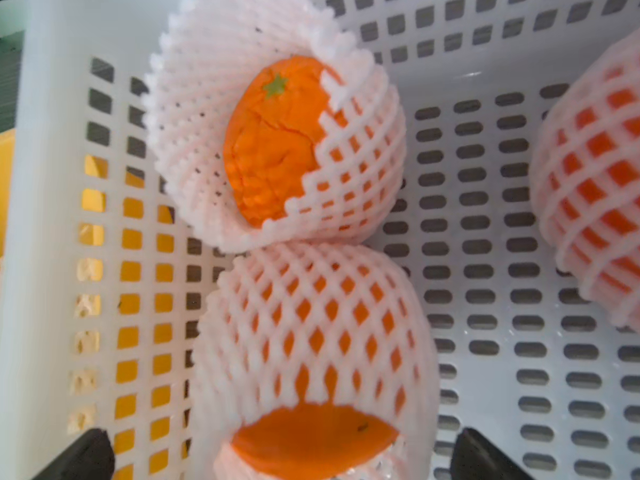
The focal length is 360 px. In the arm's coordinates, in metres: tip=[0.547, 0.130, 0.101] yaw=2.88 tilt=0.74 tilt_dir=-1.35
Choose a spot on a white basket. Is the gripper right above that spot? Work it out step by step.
White basket: at (625, 444)
Where the gripper would land: (292, 442)
Error right in the image ≈ 0.096 m
Error up in the image ≈ -0.010 m
Image right, in the arm's axes = (cos(yaw), sin(yaw)) = (cos(2.88), sin(2.88)) = (-0.966, 0.259)
Image up, in the arm's axes = (-sin(yaw), cos(yaw)) = (-0.259, -0.966)
Move = error right × image right + error up × image up = 0.096 × (-0.966, 0.259) + (-0.010) × (-0.259, -0.966) = (-0.090, 0.035) m
New position = tip + move = (0.547, 0.130) + (-0.090, 0.035) = (0.457, 0.165) m
Length of the move = √((-0.090)² + 0.035²) = 0.097 m
Lined up (within 0.02 m)? 0.097 ≥ 0.02, so no
